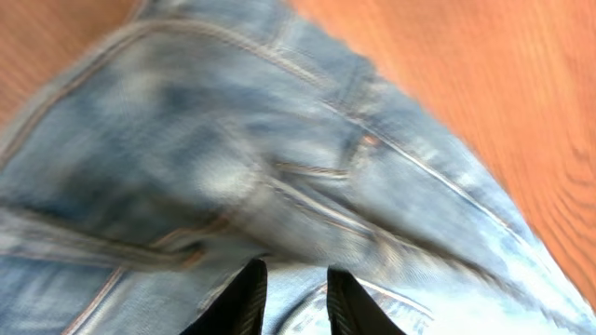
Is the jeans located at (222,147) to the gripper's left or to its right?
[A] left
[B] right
A
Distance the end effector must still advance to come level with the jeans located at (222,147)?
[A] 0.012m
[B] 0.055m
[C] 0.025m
B
